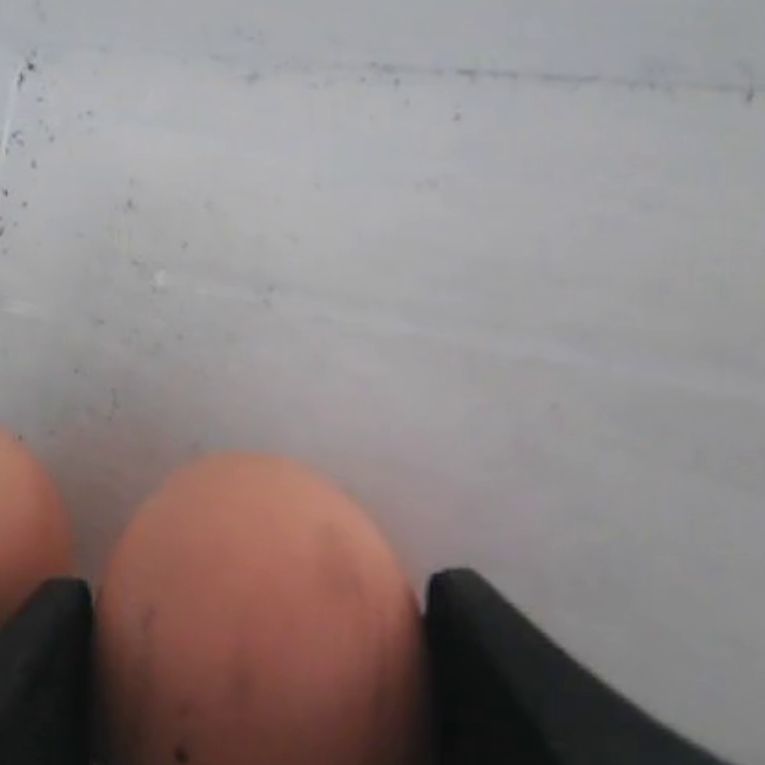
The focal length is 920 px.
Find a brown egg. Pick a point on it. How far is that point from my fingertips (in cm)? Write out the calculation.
Where the fingertips would meet: pixel (259, 647), depth: about 12.0 cm
Brown egg: pixel (259, 685), depth: about 9.3 cm
Ahead = object depth - fingertip depth = 9.3 - 12.0 = -2.7 cm
Right of the fingertips: about 0.0 cm
Down from the fingertips: about -0.4 cm
Straight-line distance = sqrt(ahead^2 + right^2 + down^2) = sqrt((-2.7)^2 + 0.0^2 + (-0.4)^2) = 2.7 cm
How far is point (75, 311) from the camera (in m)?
0.15
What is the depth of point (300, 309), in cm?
14.0
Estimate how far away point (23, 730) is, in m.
0.09
